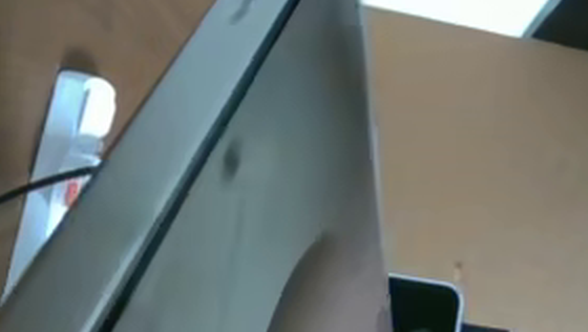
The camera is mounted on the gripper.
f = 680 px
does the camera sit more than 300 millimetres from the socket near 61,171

yes

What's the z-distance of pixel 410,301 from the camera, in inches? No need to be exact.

9

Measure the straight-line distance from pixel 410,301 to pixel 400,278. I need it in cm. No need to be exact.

1

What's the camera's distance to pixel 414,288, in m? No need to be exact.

0.23

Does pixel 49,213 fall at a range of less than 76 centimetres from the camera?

yes

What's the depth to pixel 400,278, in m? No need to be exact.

0.24

